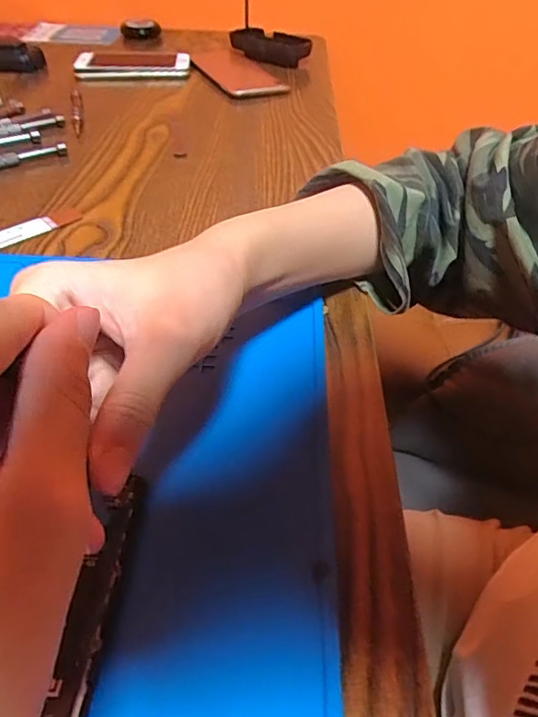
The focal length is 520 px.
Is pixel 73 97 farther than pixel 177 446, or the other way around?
pixel 73 97

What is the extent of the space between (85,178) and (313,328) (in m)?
0.26

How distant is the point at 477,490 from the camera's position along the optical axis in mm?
576

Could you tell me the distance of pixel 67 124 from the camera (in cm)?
51.3

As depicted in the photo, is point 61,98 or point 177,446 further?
point 61,98

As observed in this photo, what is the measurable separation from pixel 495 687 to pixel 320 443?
0.24 meters

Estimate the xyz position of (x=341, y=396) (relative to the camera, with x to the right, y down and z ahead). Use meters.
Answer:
(0.038, 0.020, 0.272)

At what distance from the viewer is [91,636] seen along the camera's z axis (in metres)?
0.18

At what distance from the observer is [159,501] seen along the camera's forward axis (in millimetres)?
220

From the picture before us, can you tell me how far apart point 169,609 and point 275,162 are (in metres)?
0.39

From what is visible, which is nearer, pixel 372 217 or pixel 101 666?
pixel 101 666

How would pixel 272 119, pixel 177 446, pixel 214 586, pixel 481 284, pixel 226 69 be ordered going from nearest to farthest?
pixel 214 586, pixel 177 446, pixel 481 284, pixel 272 119, pixel 226 69

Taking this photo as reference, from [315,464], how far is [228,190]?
0.27m

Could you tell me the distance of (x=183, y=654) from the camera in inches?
7.12

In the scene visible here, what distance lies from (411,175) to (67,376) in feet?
0.90

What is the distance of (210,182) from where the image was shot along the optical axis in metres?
0.44

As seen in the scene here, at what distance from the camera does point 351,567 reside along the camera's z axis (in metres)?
0.20

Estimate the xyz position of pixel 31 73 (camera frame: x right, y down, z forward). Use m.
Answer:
(-0.284, -0.342, 0.624)

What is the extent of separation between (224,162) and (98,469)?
37.0 cm

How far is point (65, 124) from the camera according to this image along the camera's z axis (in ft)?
1.68

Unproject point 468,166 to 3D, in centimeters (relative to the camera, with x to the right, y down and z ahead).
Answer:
(13.2, -12.7, 34.2)

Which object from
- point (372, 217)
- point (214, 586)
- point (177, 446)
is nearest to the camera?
point (214, 586)

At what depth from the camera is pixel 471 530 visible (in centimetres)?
49.3
